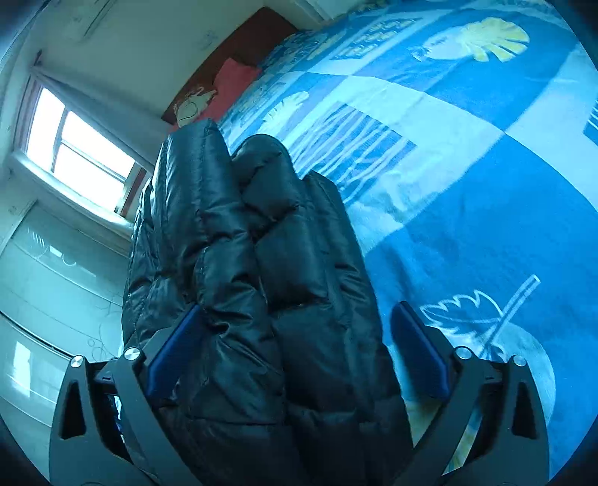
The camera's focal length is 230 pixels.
depth at the bed cover at pixel (486, 187): 0.084 m.
point (173, 83) distance from viewpoint: 1.225 m.
depth to point (150, 169): 1.525 m.
